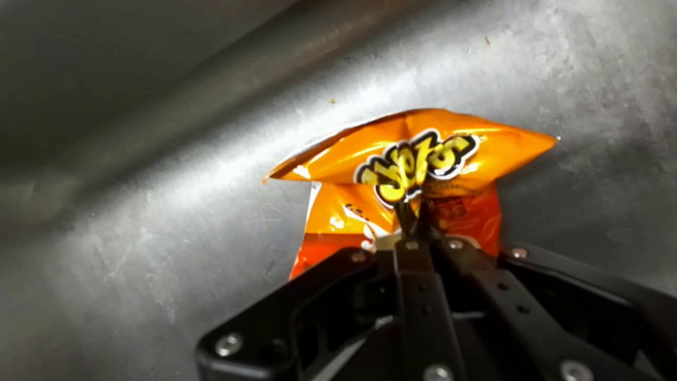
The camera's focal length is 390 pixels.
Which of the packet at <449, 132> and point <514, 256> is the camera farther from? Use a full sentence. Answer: Of the two, the packet at <449, 132> and point <514, 256>, the farther is the packet at <449, 132>.
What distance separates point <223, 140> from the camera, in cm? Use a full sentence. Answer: Seen from the camera, point <223, 140> lies at a depth of 22.9 cm.
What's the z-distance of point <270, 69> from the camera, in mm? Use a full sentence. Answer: From where the picture was taken, point <270, 69> is about 211 mm away.
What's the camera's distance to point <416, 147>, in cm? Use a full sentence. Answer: Point <416, 147> sits 13.9 cm from the camera.
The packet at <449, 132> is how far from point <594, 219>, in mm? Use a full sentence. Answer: The distance from point <594, 219> to the packet at <449, 132> is 98 mm.
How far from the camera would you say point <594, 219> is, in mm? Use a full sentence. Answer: Seen from the camera, point <594, 219> lies at a depth of 181 mm.
